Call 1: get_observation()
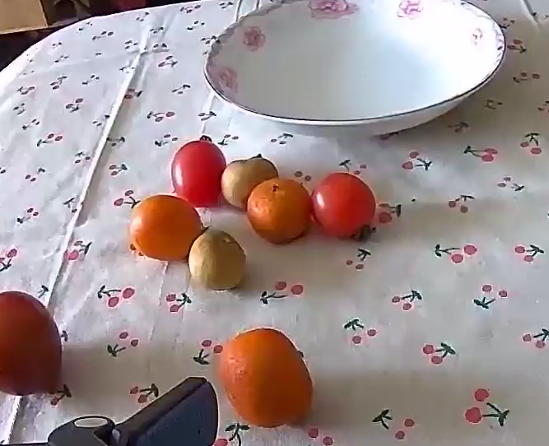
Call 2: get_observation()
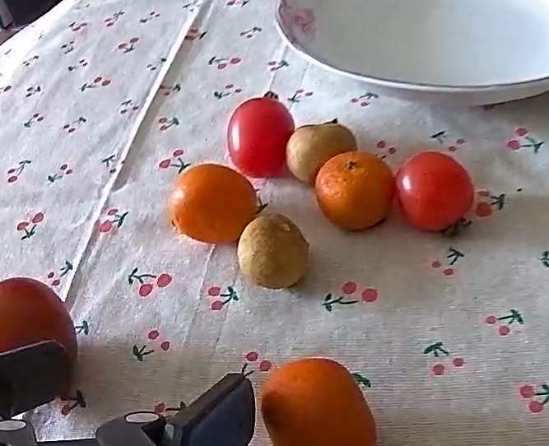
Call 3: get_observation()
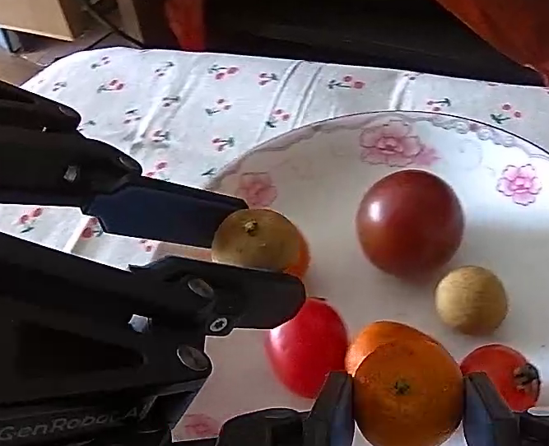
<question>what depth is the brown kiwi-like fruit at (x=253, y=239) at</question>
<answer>Maybe 0.182 m.</answer>
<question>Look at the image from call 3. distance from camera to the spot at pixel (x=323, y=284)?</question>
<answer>0.246 m or so.</answer>
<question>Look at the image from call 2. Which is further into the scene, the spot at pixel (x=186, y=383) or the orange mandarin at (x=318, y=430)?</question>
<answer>It's the spot at pixel (x=186, y=383).</answer>
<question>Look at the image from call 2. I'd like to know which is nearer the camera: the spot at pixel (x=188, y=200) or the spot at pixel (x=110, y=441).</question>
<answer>The spot at pixel (x=110, y=441) is closer.</answer>
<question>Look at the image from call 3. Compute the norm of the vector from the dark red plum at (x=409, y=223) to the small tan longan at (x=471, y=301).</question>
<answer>I get 0.036 m.</answer>
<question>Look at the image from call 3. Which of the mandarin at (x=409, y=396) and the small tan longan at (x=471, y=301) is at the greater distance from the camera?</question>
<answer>The small tan longan is further away.</answer>
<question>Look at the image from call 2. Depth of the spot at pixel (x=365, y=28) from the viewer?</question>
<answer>Its depth is about 0.320 m.</answer>
